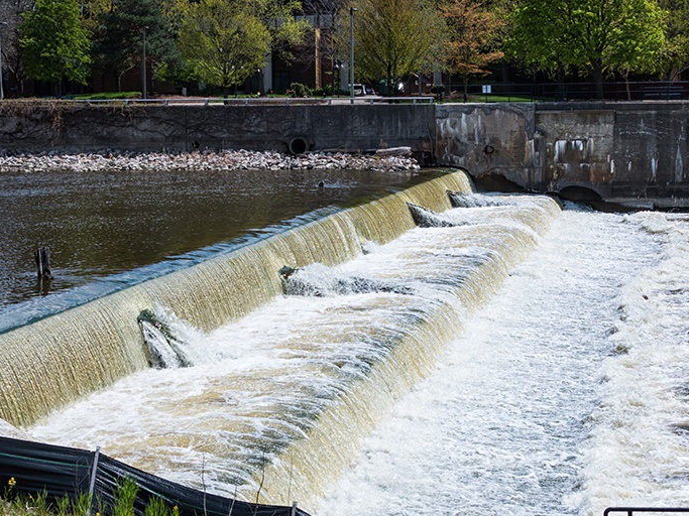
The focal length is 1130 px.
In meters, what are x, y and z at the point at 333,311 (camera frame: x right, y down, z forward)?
(-0.19, 0.90, 18.77)

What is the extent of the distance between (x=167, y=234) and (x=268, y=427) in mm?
12532

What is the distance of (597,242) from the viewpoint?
31721mm

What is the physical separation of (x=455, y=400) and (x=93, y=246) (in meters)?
9.86

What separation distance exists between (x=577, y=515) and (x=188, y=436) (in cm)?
413

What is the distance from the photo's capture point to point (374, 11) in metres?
55.4

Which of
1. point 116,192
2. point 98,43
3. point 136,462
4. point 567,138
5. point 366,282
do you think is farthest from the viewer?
point 98,43

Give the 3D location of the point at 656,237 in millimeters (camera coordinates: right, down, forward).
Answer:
(8889, -594, 32578)

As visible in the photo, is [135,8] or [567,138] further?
[135,8]

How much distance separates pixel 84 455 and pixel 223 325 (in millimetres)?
9305

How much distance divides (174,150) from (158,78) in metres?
21.5

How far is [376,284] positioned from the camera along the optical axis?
20.5 meters

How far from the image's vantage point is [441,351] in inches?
697

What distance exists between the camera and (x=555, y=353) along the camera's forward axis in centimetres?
1844

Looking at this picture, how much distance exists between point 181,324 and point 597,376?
243 inches

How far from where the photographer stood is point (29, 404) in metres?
12.6

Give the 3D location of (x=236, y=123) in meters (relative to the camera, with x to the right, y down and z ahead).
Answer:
(-4.60, -5.74, 47.79)

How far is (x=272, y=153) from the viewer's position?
46.9 m

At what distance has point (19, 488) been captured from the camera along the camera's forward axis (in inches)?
333

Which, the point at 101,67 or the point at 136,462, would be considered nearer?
the point at 136,462

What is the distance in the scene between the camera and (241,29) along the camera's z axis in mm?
63262

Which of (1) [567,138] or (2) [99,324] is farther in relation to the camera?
(1) [567,138]

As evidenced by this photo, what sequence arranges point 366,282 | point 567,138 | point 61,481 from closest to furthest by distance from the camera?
point 61,481, point 366,282, point 567,138
